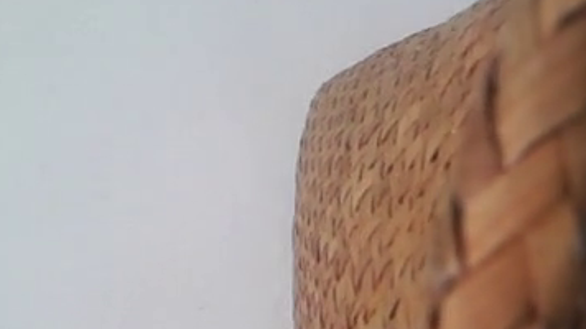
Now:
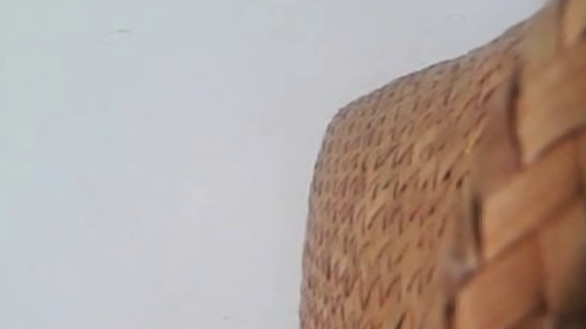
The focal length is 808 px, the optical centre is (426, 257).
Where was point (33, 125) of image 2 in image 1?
out of view
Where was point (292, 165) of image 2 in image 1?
[266, 150]
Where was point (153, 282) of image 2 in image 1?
[114, 280]
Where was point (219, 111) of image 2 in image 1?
[186, 87]
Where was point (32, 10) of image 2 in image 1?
out of view
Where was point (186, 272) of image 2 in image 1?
[150, 269]
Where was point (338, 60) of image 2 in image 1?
[317, 32]
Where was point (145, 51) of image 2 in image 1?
[102, 17]
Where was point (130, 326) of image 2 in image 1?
out of view
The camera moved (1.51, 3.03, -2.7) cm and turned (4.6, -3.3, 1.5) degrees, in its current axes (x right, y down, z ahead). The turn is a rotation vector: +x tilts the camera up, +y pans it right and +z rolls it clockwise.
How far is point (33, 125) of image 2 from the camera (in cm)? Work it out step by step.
In image 1: out of view, so can't triangulate
Depth ~ 39.8 cm
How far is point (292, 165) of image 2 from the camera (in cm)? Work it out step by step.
In image 1: (266, 150)
Lens distortion: small
With the camera's turn undone = (266, 150) rotated by (-4.6, 3.3, -1.5) degrees = (313, 220)
Disparity in y = 220 - 165 = 55 px
Pixels from centre = 220 - 257 = -37 px
Depth = (focal length * move down - pixels from centre * move ahead) / disparity = (808 * 3.03 - (-37) * (-2.7)) / 55 = (2448.24 - 99.9) / 55 = 2348.34 / 55 = 42.7 cm
